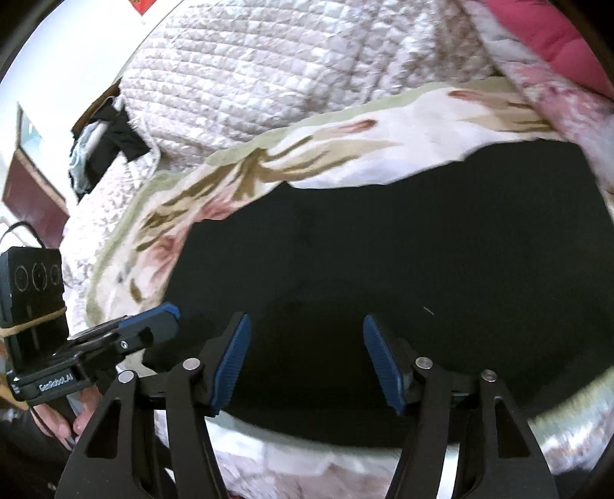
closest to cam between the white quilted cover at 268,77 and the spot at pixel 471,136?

the spot at pixel 471,136

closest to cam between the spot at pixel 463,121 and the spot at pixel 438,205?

the spot at pixel 438,205

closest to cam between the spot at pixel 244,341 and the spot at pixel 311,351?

the spot at pixel 244,341

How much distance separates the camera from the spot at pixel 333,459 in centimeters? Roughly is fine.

roughly 11 cm

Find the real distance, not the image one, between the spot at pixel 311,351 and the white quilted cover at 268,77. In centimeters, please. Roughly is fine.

roughly 50 cm

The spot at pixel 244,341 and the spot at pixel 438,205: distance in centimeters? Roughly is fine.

roughly 14 cm

